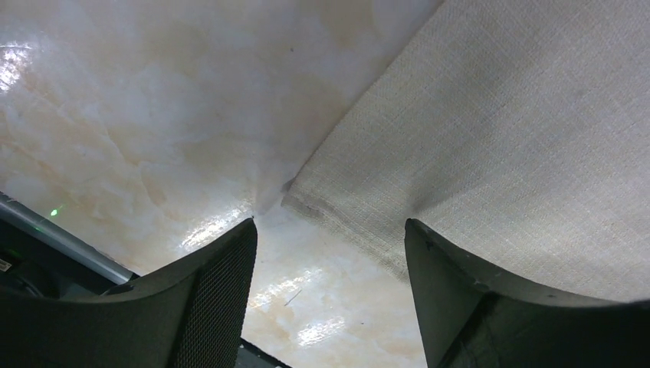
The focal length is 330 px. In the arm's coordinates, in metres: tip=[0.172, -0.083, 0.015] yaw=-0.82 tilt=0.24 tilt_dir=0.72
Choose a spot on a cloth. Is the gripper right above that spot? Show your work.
Cloth: at (488, 143)
Spot straight below the gripper: (330, 217)
Error right in the picture ≈ 0.062 m
Error up in the picture ≈ 0.041 m
Picture right, in the arm's axes = (cos(yaw), sin(yaw)) = (cos(-0.82), sin(-0.82)) = (0.682, -0.731)
Picture up, in the arm's axes = (-sin(yaw), cos(yaw)) = (0.731, 0.682)
Move = error right × picture right + error up × picture up = 0.062 × (0.682, -0.731) + 0.041 × (0.731, 0.682) = (0.072, -0.017) m
Goal = tip + move = (0.172, -0.083) + (0.072, -0.017) = (0.244, -0.100) m
Length of the move = √(0.072² + (-0.017)²) = 0.074 m
Lined up (within 0.02 m)? 0.074 ≥ 0.02, so no
